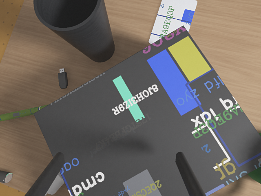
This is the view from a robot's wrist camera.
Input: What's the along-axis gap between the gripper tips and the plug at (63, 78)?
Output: 12 cm
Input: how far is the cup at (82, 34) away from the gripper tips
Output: 12 cm
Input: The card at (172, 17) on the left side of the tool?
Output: nope
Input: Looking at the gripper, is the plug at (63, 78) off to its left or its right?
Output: left
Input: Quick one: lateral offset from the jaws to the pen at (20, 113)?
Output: 16 cm left
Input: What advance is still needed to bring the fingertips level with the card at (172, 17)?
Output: 15 cm
